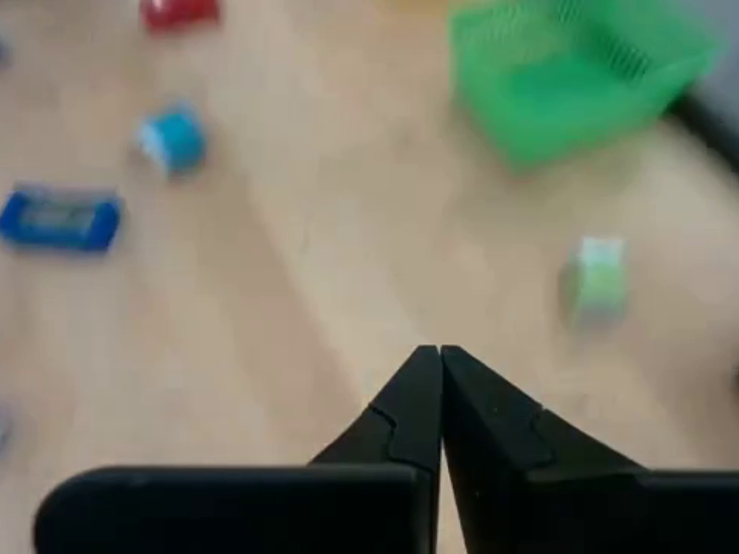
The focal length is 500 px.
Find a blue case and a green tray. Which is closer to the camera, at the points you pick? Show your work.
Blue case: pixel (66, 220), depth ≈ 29.5 cm
Green tray: pixel (573, 68), depth ≈ 39.0 cm
Compare the depths: 29.5 < 39.0
Answer: blue case
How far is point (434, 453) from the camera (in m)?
0.06
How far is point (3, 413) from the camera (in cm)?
25.3
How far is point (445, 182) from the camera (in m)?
0.34
